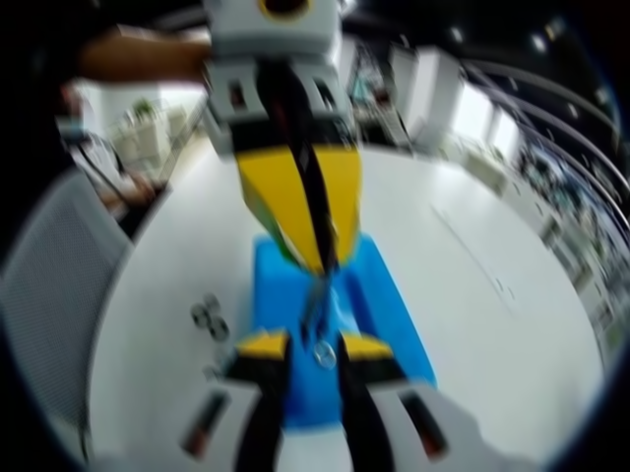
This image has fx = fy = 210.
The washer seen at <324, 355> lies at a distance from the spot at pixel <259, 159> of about 16.6 centimeters.
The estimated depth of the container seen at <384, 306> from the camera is 18.0 centimeters.
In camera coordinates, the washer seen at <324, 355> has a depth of 16.6 centimeters.
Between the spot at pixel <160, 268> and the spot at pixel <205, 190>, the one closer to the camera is the spot at pixel <160, 268>.
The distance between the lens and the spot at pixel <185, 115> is 272.5 centimeters.
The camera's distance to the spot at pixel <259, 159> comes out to 7.0 centimeters.
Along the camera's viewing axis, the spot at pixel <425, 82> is 271.2 centimeters out.
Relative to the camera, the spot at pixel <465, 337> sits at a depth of 18.5 centimeters.
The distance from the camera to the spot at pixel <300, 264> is 7.2 centimeters.
